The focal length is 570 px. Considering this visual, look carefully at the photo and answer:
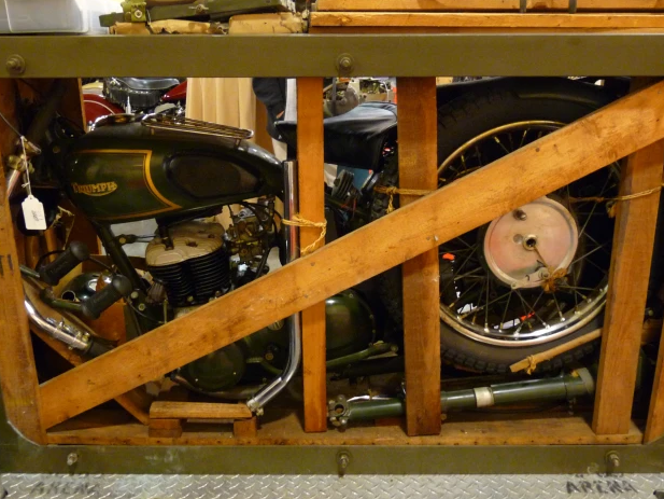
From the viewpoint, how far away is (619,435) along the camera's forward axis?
5.40ft

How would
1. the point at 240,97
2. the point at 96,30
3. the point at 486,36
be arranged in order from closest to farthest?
the point at 486,36 < the point at 96,30 < the point at 240,97

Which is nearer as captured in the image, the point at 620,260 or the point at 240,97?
the point at 620,260

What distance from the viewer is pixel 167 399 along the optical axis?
6.01ft

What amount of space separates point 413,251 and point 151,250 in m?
0.79

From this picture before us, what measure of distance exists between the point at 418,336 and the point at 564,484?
1.92ft

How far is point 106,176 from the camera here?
1620mm

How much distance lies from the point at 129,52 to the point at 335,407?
3.61 feet

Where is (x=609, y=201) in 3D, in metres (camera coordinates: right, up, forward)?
(0.75, 0.13, 1.56)

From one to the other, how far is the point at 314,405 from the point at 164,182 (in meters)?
0.76

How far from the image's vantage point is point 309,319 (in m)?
1.57

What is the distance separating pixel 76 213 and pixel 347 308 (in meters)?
1.17

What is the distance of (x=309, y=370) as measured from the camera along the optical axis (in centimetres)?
161

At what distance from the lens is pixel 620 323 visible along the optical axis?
5.11ft

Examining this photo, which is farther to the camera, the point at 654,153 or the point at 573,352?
the point at 573,352

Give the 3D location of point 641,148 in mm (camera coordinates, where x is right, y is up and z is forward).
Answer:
(766, 250, 1418)

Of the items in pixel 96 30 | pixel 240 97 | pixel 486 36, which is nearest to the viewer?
pixel 486 36

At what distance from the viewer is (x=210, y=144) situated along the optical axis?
1.64m

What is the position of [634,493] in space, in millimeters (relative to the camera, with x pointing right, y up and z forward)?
(818, -658, 1576)

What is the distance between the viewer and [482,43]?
131 centimetres

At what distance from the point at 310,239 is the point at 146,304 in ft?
2.08

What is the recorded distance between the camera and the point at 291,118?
2.51 meters
